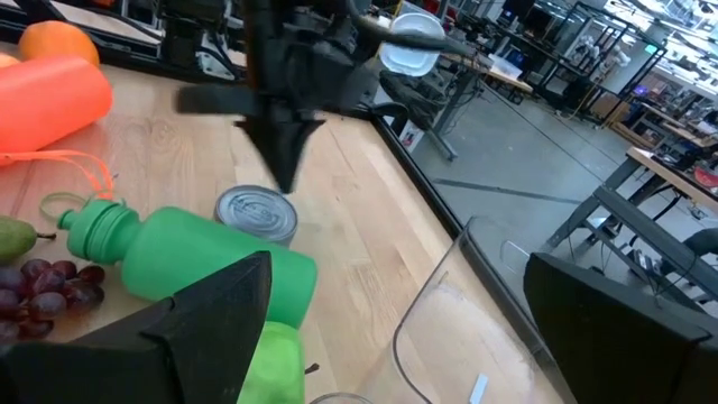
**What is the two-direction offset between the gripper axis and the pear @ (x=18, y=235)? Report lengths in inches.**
Left by 10 in, down by 2 in

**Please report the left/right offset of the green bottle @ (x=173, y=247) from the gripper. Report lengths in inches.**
Left by 6 in

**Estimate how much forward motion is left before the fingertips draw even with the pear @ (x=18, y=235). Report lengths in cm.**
13 cm

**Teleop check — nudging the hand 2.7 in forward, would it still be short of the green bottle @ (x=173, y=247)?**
Yes

